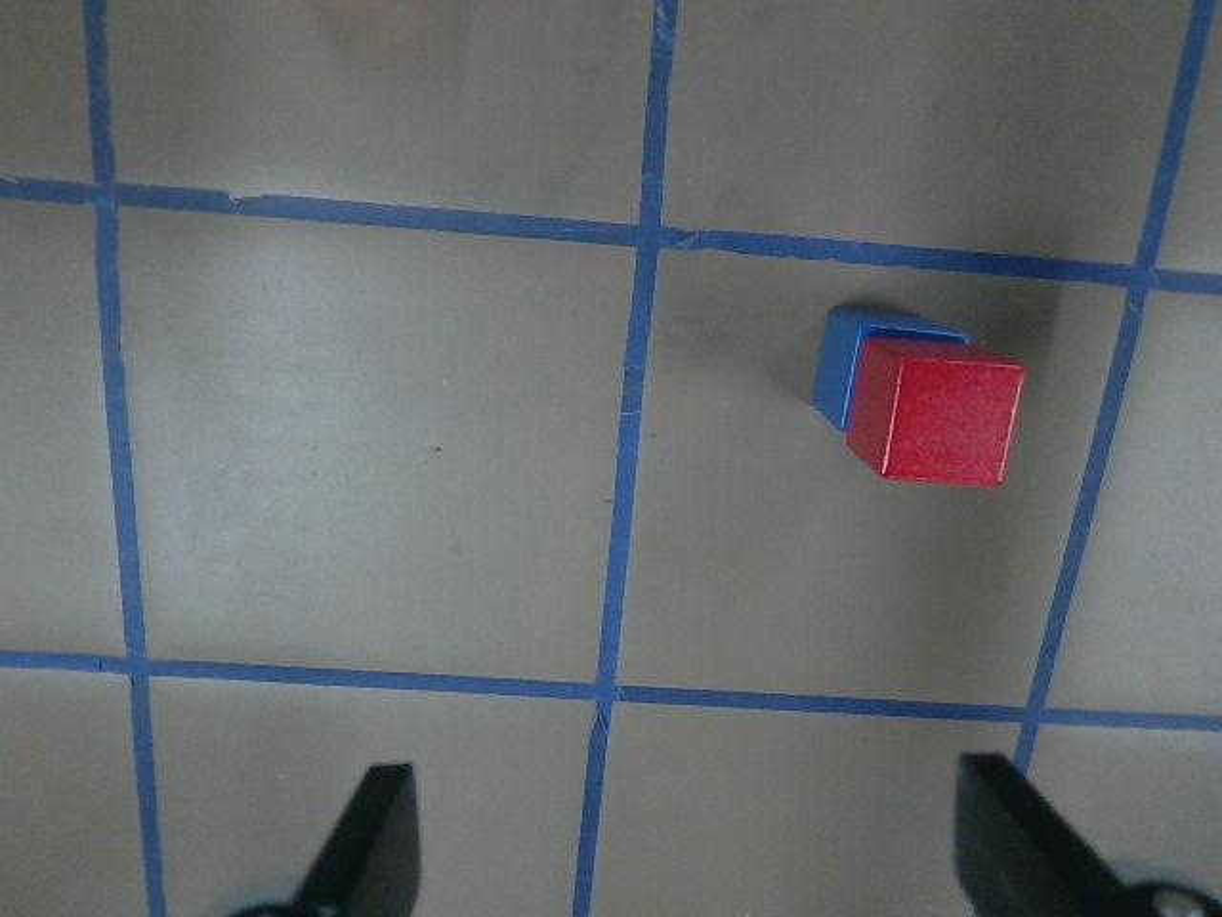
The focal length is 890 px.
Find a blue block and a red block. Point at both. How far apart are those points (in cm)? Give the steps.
Blue block: pixel (850, 323), depth ≈ 39.3 cm
Red block: pixel (936, 402), depth ≈ 33.8 cm
Gap across the image ≈ 4.2 cm
Depth gap = 39.3 - 33.8 = 5.5 cm
Total distance = √(gap across the image² + depth gap²) = √(4.2² + 5.5²) = 6.9 cm
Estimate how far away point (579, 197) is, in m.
0.404
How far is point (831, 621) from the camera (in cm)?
47.0
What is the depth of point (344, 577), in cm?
45.3
